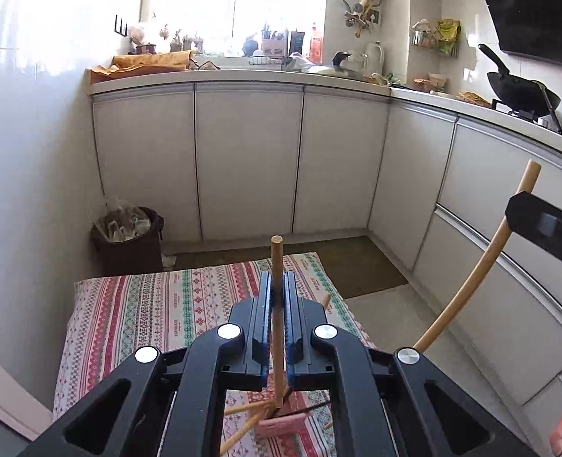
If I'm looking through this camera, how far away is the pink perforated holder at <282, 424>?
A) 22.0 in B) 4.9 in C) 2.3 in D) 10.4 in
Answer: D)
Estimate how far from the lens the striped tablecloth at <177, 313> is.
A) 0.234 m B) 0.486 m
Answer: B)
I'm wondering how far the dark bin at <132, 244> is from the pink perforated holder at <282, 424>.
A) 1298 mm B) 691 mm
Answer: B)
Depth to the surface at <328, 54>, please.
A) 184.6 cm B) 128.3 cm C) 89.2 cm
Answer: B)
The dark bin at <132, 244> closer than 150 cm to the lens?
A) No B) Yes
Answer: B)
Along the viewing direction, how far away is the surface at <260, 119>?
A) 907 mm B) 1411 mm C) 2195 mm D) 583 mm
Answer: A)
